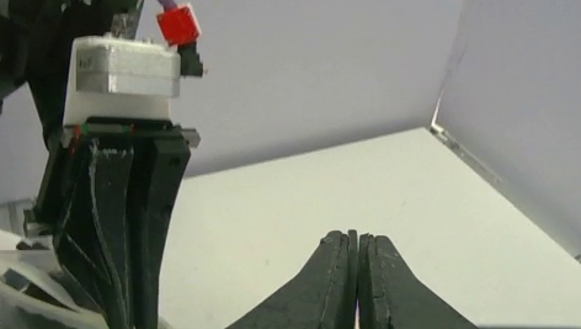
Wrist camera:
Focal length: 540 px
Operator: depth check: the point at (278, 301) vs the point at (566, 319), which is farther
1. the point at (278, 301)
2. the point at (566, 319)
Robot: 2
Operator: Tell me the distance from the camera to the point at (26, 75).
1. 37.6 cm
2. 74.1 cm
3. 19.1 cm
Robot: 1
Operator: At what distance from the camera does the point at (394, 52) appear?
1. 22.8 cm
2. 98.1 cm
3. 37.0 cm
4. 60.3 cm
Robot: 2
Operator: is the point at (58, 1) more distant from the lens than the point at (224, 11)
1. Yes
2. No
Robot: 2
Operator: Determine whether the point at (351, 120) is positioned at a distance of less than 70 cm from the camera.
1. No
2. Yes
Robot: 1
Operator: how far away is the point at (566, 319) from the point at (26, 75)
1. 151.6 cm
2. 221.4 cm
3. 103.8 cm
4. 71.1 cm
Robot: 4
